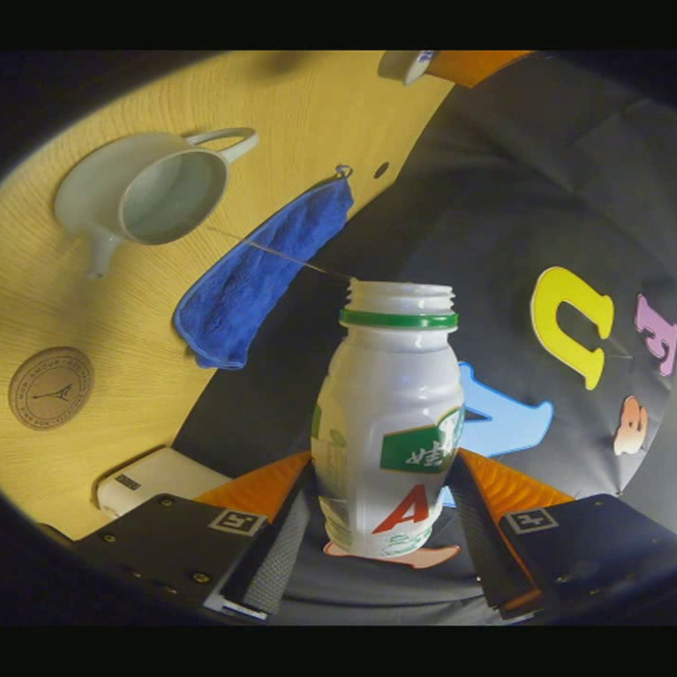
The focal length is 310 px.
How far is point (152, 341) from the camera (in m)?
0.295
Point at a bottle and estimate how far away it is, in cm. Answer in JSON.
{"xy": [386, 426], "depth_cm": 9.7}
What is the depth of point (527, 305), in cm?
60.3
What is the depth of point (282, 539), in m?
0.085
